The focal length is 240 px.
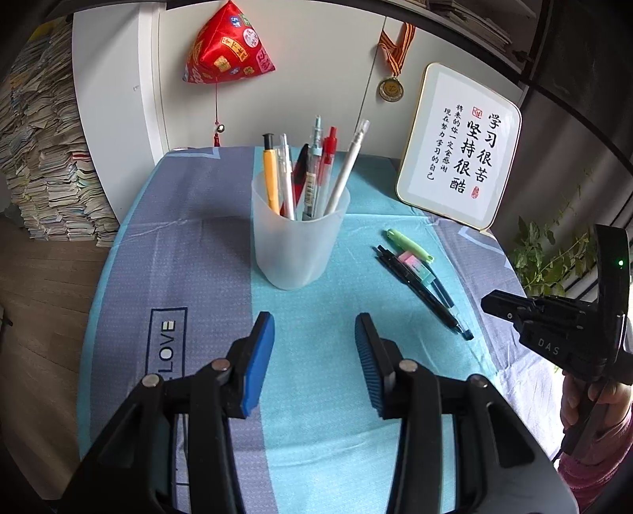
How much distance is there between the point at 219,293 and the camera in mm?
216

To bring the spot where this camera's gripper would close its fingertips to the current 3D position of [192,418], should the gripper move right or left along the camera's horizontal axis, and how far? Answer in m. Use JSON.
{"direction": "left", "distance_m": 0.034}

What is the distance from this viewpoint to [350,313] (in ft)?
0.750

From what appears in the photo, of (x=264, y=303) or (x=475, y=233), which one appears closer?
(x=264, y=303)

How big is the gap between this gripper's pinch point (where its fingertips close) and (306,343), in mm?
83

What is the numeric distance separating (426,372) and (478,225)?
0.380m

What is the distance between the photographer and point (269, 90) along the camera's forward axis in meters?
0.472

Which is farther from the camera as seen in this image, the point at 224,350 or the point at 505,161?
the point at 505,161

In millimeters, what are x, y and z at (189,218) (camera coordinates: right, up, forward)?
(-158, 49, 265)

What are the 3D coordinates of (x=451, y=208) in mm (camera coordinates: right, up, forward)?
(215, 80, 345)

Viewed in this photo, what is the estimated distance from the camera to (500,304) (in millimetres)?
178

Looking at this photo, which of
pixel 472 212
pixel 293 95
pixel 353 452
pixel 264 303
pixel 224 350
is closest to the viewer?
pixel 353 452

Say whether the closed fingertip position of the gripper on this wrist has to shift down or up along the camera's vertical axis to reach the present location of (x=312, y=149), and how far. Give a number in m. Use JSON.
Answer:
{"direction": "up", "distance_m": 0.122}

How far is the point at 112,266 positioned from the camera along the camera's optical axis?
0.662 ft

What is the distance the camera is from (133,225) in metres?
0.241

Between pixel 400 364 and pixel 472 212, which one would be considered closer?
pixel 400 364

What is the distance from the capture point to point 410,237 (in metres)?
0.307

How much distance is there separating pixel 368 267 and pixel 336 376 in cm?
12.5

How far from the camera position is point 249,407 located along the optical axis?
0.066m

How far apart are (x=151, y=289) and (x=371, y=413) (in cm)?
23.6

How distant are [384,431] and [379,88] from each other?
66.5 centimetres

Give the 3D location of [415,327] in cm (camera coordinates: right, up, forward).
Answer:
(10.1, -7.2, 22.9)

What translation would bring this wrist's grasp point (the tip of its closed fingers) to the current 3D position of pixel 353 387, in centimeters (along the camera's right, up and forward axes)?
(3.1, -7.5, 5.3)

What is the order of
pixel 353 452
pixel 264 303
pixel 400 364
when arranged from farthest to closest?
1. pixel 264 303
2. pixel 353 452
3. pixel 400 364

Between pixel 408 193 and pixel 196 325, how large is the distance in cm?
33.1

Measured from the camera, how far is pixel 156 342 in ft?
0.567
